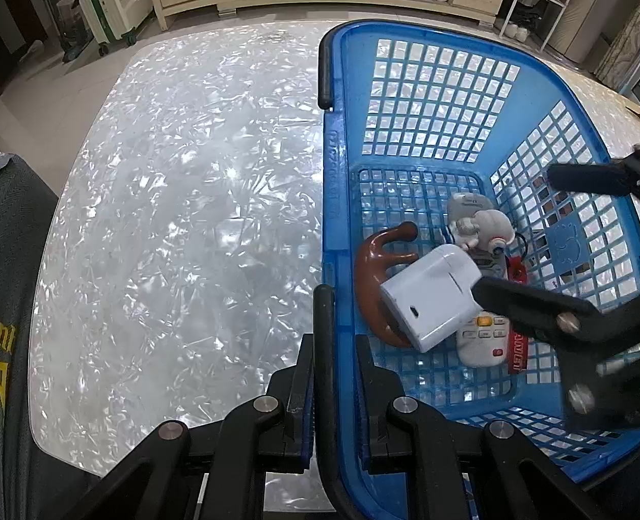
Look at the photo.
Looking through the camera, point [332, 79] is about 0.14 m away.
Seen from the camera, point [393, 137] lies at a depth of 0.25 m.
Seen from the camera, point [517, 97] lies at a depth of 0.19 m.
